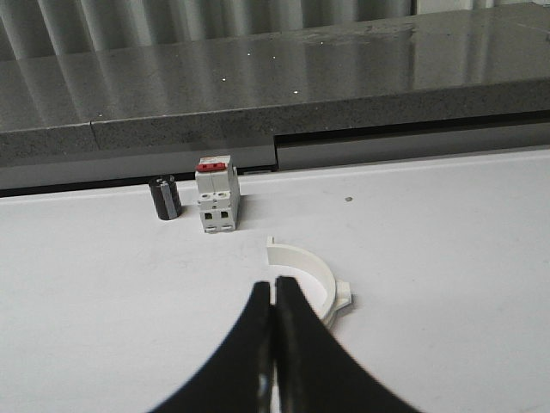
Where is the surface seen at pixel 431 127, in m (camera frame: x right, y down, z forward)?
(0.212, -0.091, 0.565)

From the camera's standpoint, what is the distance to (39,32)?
1.08 m

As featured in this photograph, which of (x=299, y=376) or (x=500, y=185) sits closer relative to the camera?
(x=299, y=376)

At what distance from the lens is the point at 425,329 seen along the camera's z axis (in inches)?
12.66

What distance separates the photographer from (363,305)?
35.0 centimetres

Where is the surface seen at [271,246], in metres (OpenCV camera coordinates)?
(-0.001, 0.048, 0.404)

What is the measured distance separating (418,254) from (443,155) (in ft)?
0.73

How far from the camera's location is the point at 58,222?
523mm

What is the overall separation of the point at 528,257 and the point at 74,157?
545mm

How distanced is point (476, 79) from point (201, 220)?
376 millimetres

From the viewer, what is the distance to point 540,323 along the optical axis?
1.033ft

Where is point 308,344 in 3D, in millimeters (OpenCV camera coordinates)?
(7, 28, 80)

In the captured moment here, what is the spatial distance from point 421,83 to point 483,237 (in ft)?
0.72

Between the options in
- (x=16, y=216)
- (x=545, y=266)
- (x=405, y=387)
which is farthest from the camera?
(x=16, y=216)

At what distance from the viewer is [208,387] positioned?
67 mm

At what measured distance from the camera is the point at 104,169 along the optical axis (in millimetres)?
589

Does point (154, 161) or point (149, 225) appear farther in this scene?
point (154, 161)

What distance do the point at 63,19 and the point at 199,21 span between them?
0.34m

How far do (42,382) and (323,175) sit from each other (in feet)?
1.24

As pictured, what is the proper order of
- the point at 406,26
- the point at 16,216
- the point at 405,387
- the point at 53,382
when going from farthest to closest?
the point at 406,26
the point at 16,216
the point at 53,382
the point at 405,387

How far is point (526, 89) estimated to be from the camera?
510 mm

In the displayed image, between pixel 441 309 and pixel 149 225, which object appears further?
pixel 149 225

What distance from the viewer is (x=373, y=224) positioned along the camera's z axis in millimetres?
448
